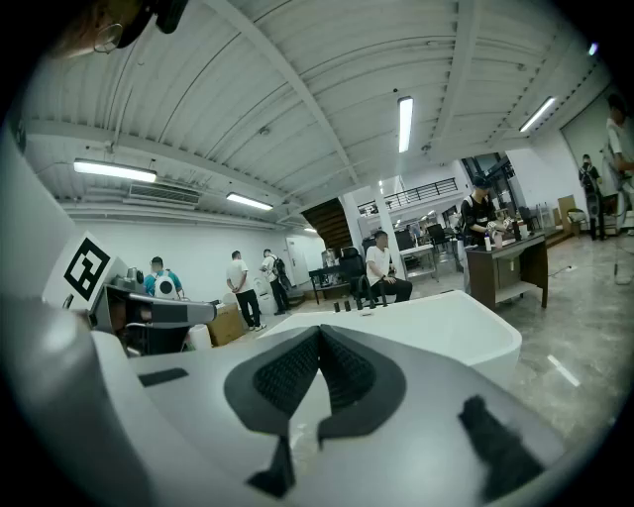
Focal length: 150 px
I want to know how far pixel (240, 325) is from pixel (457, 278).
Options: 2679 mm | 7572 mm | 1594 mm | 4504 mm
4504 mm

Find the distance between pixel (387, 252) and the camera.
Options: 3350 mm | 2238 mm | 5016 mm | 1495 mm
2238 mm

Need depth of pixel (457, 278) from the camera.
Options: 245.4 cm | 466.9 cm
245.4 cm

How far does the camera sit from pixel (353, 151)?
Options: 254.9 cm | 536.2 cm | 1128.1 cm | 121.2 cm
254.9 cm

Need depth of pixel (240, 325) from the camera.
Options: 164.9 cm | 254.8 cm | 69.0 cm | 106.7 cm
254.8 cm

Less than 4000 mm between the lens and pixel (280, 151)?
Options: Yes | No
Yes

